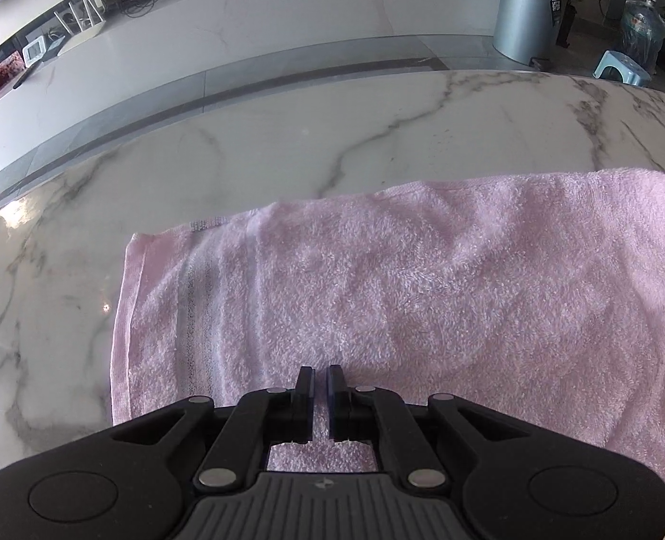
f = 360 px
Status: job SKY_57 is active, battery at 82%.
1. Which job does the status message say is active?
The active job is SKY_57.
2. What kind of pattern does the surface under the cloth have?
It has a marble-like pattern with grey veins.
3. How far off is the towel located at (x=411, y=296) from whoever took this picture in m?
Roughly 0.163 meters.
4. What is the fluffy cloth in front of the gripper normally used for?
It is normally used for drying things.
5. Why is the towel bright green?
It isn't green; it's pink.
